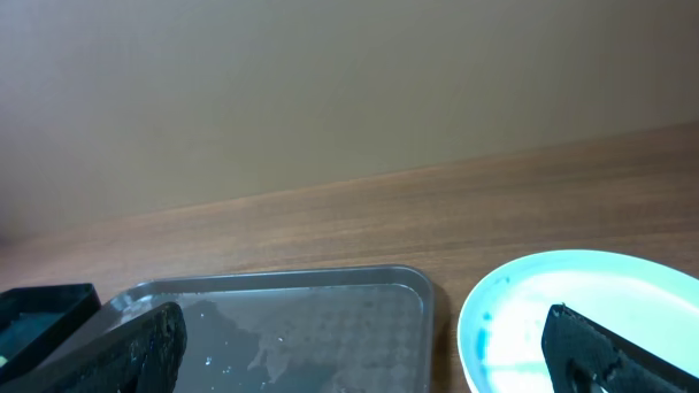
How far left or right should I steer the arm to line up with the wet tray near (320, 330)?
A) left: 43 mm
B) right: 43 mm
A
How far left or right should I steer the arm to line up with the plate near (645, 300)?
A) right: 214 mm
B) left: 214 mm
A
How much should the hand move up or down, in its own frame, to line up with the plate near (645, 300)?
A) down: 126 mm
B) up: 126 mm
A
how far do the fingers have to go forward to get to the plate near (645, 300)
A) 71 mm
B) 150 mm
B
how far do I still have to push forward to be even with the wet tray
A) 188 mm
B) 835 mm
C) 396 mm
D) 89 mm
A
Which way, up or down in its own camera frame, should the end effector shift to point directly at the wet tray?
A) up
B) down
B
